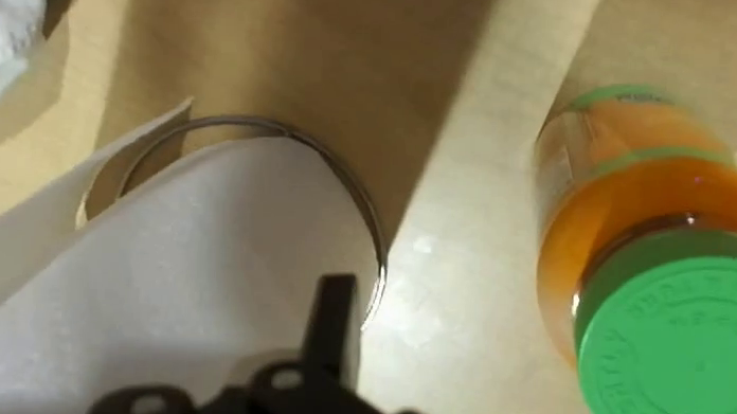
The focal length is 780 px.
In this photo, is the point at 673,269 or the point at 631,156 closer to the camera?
the point at 673,269

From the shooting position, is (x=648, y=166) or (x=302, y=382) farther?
(x=648, y=166)

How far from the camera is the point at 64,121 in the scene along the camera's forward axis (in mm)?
430

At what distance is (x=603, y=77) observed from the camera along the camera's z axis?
1.223ft

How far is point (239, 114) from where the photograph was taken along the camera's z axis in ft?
1.349

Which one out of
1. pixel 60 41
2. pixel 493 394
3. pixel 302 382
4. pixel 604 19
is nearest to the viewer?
pixel 302 382

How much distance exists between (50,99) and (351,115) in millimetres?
161

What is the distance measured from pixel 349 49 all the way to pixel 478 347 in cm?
17.9

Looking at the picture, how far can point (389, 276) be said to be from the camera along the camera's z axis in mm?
428

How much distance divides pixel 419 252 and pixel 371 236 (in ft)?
0.094

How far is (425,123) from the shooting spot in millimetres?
396

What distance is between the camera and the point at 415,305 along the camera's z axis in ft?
1.415

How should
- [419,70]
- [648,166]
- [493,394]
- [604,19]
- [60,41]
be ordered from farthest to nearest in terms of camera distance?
[493,394] → [60,41] → [419,70] → [604,19] → [648,166]

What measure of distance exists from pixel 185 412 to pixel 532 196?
31.3cm

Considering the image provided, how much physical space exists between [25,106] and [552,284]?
31.1 centimetres

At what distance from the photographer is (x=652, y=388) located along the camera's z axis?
0.214m

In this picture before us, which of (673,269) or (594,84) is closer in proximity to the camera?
(673,269)

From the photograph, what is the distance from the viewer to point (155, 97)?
417 mm

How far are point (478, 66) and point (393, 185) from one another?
0.251 feet

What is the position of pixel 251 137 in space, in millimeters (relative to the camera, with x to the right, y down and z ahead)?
(-60, -36, 412)

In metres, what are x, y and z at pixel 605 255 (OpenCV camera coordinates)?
(0.072, 0.015, 0.230)

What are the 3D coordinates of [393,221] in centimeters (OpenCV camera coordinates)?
(1.4, 0.8, 41.7)

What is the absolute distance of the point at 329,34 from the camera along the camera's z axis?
39.0 centimetres
